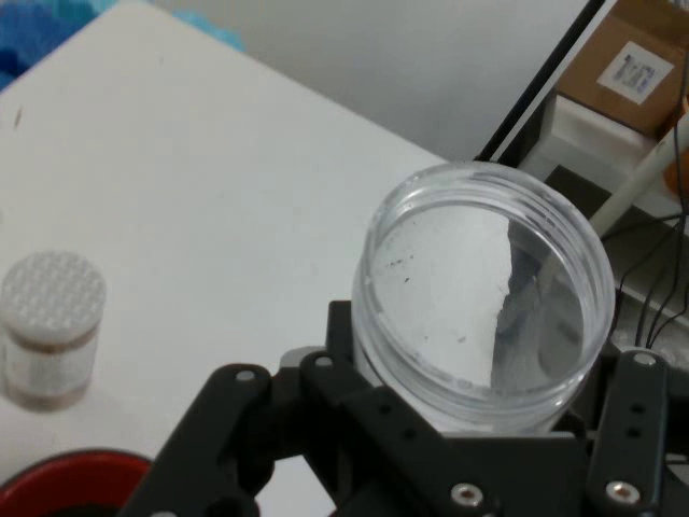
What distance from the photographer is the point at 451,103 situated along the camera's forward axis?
4.212ft

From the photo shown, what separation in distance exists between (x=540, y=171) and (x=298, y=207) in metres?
0.731

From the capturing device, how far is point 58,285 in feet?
1.465

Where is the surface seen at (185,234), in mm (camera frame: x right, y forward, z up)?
(-163, 663, 24)

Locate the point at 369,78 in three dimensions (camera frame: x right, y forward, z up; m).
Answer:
(0.047, 1.279, 0.353)

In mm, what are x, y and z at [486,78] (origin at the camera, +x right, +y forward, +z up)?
(263, 1230, 338)

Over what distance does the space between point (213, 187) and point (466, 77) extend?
2.275 ft

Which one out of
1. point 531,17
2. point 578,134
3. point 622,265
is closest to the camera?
point 531,17

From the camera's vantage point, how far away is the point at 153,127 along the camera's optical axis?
738mm

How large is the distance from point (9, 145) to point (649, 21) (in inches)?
43.57

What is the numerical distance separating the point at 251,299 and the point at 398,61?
0.752m

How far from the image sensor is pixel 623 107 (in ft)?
4.429

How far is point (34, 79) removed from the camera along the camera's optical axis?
2.352 ft

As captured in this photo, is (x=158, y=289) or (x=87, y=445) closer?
(x=87, y=445)

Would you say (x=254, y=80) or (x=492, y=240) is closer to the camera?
(x=492, y=240)

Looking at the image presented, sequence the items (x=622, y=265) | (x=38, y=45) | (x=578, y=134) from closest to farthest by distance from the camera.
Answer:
(x=38, y=45) → (x=578, y=134) → (x=622, y=265)

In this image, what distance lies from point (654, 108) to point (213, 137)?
0.985m

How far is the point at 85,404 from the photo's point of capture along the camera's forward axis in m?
0.524

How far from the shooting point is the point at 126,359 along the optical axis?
560 millimetres

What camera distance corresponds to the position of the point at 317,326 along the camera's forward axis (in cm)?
65.3

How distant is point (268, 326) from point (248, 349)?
34mm

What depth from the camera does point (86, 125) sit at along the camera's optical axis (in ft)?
2.307
